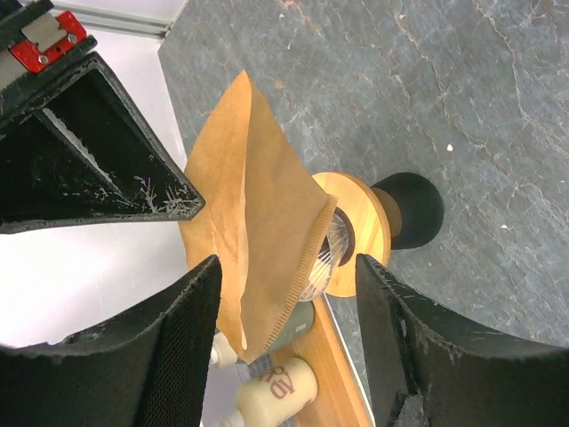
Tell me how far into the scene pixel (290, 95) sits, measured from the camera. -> Close to 576mm.
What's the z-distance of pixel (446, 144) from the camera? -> Somewhere near 410mm.
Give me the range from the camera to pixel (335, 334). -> Its depth is about 578mm.
